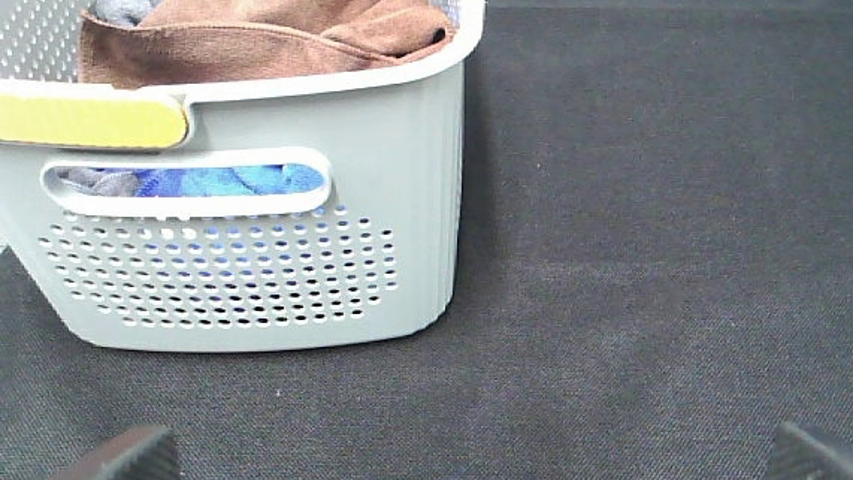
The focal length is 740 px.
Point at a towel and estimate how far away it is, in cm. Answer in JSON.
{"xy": [250, 18], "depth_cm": 47.5}
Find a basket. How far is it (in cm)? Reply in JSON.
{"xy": [344, 263], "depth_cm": 37.2}
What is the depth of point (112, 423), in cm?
40.0
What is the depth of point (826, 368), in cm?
43.4
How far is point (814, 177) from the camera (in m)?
0.55
